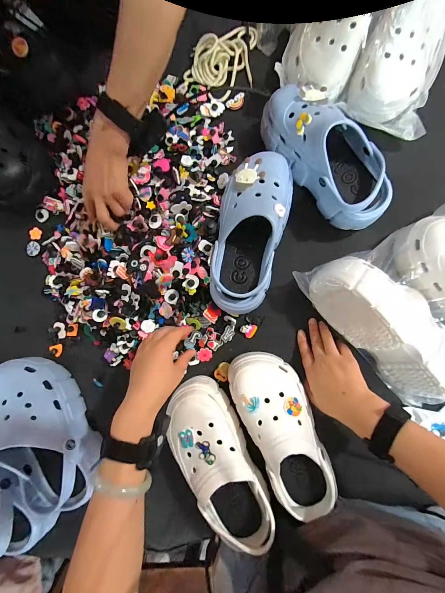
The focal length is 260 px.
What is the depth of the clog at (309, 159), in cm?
42.7
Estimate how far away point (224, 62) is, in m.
0.472
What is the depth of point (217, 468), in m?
0.367
